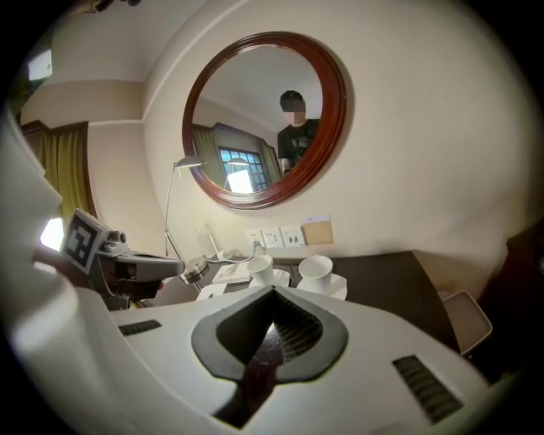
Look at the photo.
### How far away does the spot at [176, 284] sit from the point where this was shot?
approx. 0.541 m

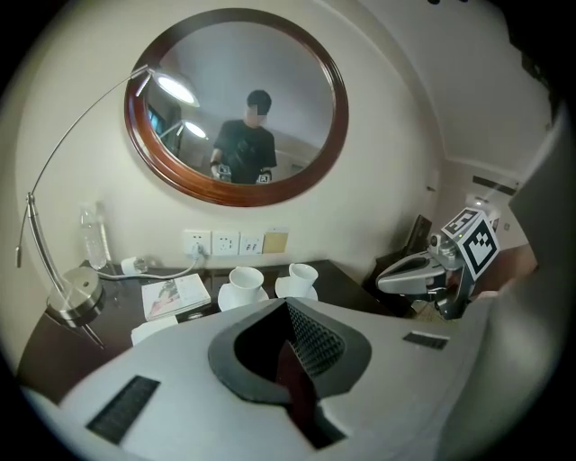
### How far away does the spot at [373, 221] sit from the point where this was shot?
approx. 0.841 m

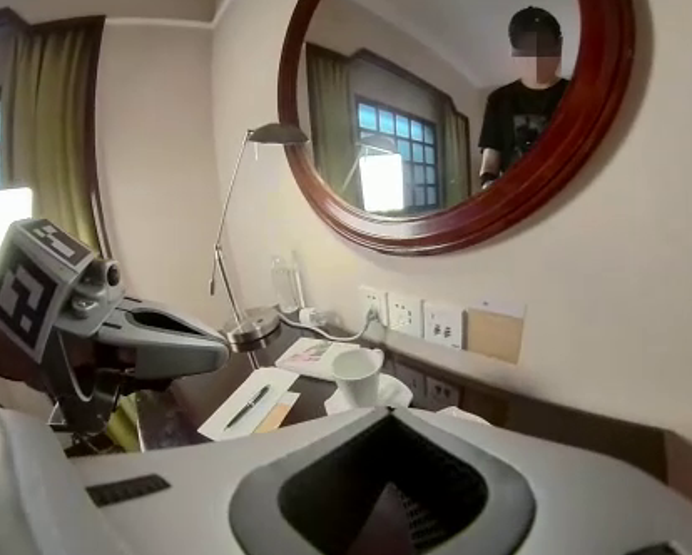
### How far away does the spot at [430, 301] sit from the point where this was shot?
approx. 0.477 m

